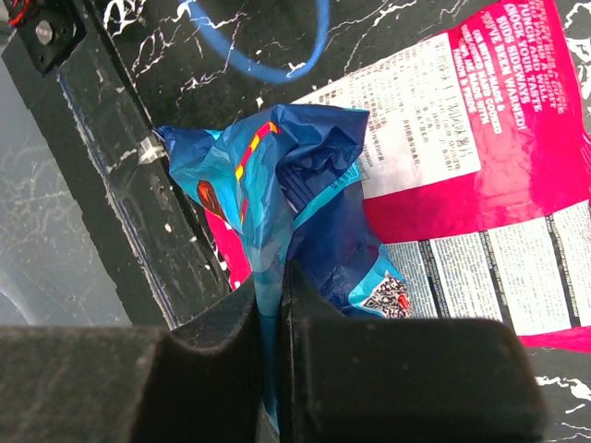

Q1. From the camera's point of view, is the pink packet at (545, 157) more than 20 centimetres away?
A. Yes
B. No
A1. B

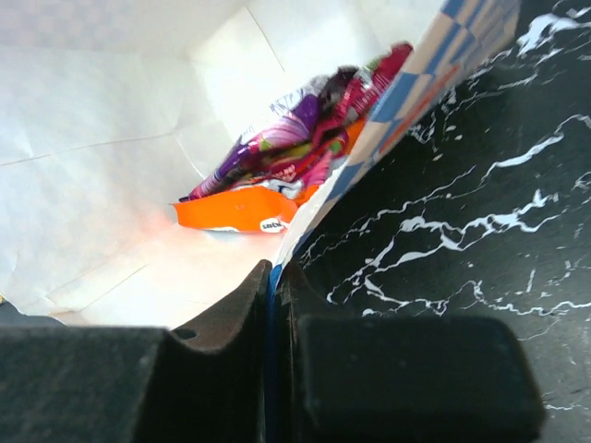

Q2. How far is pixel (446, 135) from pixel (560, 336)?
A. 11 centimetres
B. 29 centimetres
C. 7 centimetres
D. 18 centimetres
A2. D

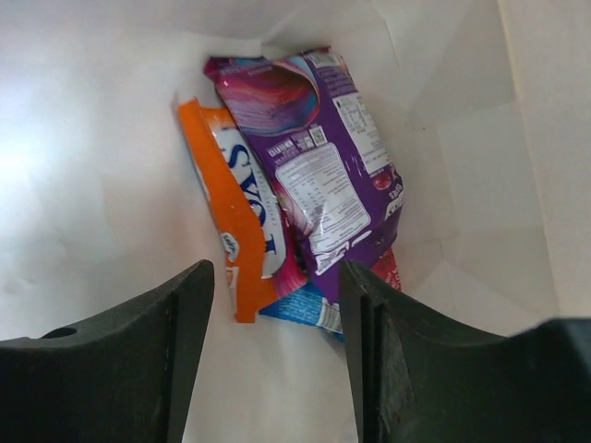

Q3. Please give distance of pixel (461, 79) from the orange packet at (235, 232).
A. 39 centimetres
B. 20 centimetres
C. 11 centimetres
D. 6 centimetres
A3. B

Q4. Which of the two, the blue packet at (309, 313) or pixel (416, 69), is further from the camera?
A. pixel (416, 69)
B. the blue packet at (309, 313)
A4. A

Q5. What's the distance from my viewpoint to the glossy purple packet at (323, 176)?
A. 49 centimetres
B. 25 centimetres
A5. B

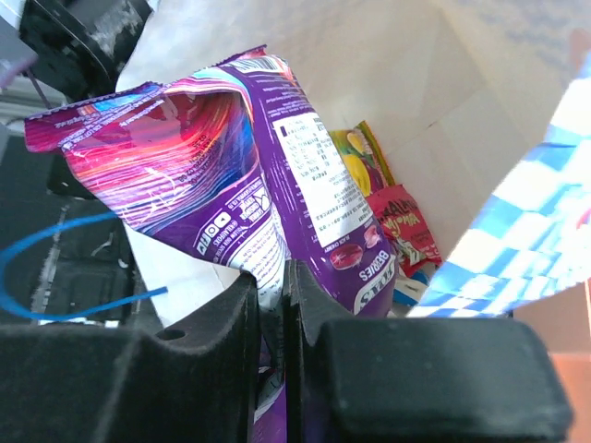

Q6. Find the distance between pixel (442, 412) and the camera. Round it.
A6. 3 centimetres

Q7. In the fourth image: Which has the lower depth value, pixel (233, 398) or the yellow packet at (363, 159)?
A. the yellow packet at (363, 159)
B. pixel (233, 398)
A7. B

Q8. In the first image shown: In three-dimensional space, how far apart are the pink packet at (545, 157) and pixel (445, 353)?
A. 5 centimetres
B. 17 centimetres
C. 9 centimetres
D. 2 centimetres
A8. B

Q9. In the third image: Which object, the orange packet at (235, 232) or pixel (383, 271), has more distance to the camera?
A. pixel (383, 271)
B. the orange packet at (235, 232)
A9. A

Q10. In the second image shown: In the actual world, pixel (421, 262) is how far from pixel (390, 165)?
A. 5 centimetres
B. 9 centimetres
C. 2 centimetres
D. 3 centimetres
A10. B

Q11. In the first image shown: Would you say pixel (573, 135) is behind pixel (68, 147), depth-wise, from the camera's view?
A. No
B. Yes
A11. A

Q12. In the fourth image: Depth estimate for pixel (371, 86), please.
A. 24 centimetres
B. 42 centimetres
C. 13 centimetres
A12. B

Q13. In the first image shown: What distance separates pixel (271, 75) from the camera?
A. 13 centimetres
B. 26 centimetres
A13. B

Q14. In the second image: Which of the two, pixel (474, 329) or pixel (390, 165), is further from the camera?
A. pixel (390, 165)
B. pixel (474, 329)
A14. A

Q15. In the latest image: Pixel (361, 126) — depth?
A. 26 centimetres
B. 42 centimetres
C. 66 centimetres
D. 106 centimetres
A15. B

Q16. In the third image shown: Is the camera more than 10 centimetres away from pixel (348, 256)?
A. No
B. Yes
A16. B

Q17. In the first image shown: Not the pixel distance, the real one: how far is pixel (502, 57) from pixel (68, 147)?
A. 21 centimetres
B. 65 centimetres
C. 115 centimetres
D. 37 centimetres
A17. D

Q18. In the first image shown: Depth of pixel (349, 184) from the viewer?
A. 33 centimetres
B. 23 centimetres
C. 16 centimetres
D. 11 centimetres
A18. C

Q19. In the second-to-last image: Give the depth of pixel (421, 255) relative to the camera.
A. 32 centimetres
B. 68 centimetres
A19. A

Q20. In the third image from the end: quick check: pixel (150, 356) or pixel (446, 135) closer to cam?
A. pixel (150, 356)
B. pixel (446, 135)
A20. A

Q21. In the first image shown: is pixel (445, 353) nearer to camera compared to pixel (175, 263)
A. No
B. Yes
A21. B

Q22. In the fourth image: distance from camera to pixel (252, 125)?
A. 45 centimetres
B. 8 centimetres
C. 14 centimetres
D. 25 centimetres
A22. C

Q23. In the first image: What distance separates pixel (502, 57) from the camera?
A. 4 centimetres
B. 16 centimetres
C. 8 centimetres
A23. B

